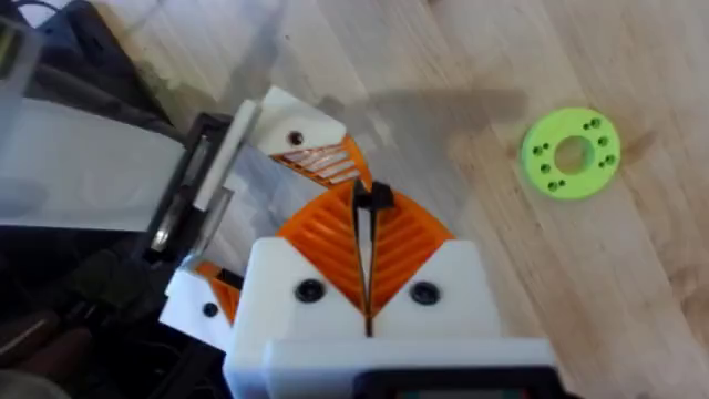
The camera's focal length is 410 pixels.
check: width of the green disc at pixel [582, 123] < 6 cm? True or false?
False

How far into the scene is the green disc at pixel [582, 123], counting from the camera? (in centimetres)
Approx. 37.9 cm

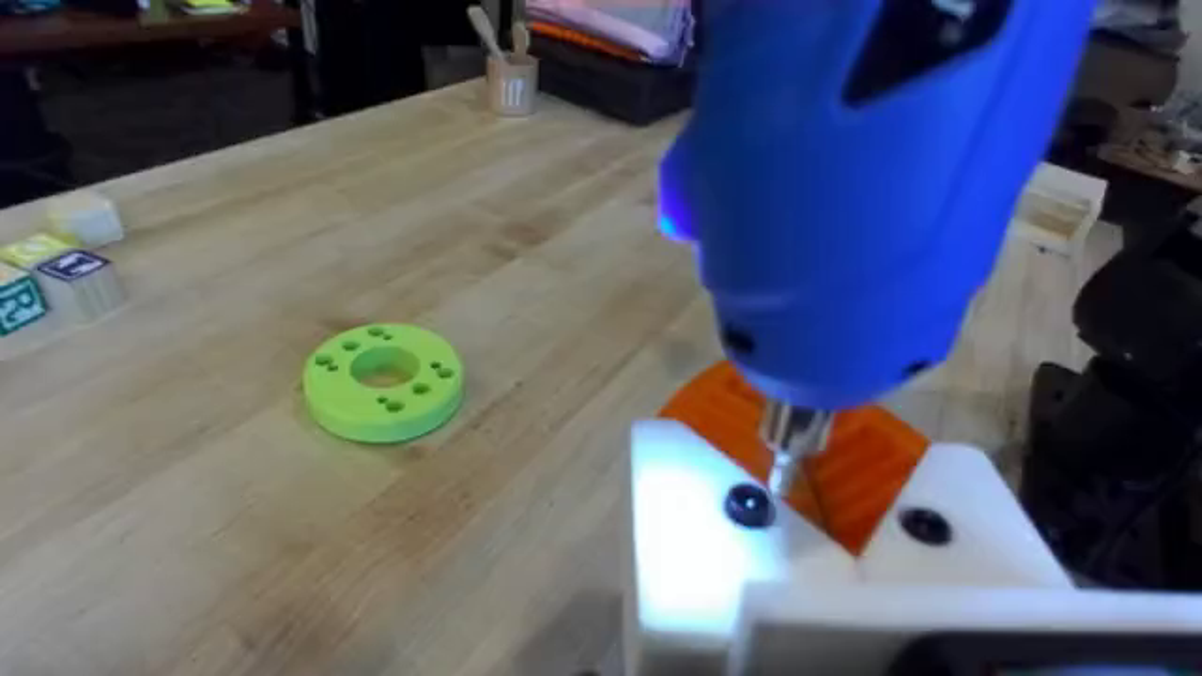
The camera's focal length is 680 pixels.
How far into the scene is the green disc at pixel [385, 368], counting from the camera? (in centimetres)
Approx. 40.3 cm

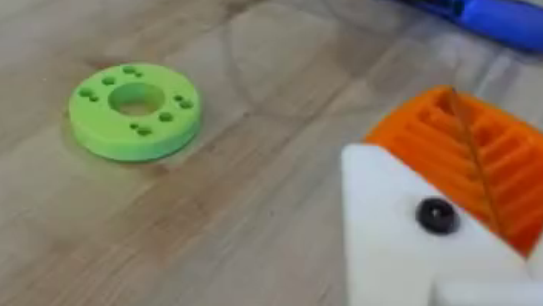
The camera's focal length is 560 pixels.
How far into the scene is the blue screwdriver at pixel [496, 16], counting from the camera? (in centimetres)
Approx. 54.9 cm

